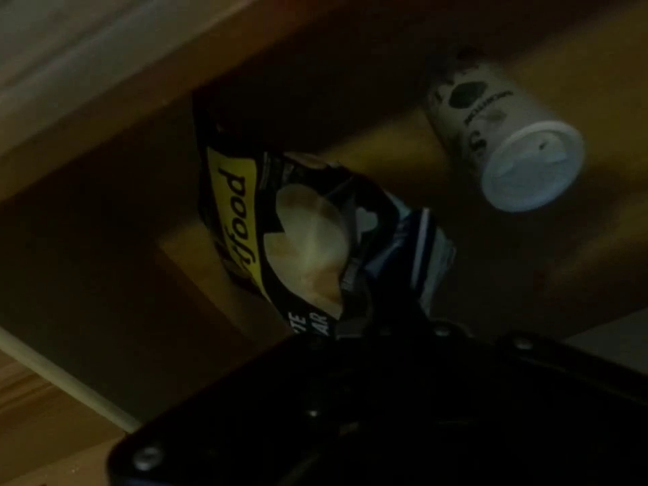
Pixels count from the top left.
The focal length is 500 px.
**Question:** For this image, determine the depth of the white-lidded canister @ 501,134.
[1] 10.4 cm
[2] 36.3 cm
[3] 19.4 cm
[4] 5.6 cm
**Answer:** 3

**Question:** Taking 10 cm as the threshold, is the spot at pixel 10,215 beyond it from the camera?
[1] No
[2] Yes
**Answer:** 2

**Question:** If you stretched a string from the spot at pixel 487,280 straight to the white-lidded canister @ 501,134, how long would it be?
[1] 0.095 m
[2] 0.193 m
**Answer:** 2

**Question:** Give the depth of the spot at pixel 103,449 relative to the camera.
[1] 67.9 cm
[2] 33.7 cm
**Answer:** 2

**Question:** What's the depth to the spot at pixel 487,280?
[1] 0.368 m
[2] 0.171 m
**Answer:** 1

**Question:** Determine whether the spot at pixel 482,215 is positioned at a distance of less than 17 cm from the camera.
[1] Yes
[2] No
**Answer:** 2

